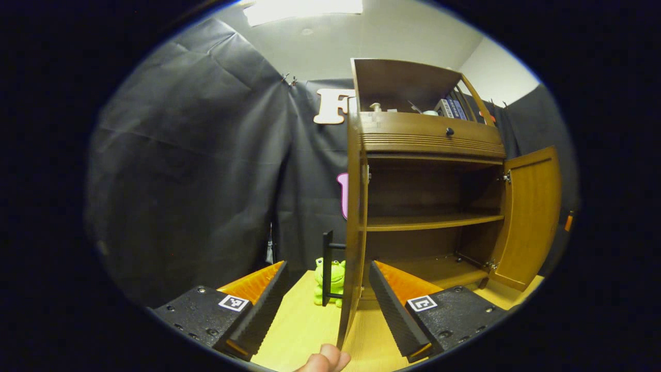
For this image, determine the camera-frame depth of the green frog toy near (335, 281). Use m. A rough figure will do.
0.48 metres.
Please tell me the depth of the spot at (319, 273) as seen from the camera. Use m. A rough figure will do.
Approximately 0.50 metres.
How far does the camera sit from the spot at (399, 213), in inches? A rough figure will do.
It's about 29 inches away.
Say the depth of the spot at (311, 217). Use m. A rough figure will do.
I'd estimate 0.84 metres.
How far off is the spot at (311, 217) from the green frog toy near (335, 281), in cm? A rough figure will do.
Estimated: 42 centimetres.
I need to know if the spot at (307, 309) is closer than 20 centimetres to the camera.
No
